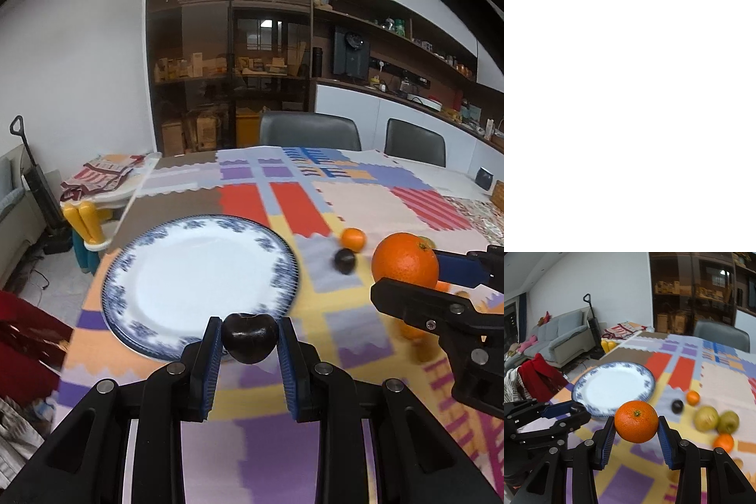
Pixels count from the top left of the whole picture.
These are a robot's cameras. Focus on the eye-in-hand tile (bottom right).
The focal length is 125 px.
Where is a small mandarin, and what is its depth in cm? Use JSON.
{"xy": [693, 397], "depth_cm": 24.5}
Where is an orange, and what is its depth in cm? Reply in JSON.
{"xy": [636, 421], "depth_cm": 9.8}
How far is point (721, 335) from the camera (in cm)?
53.6
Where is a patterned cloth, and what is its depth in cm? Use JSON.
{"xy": [725, 378], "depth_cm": 31.8}
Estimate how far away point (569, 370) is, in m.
1.83
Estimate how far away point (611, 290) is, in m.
1.40
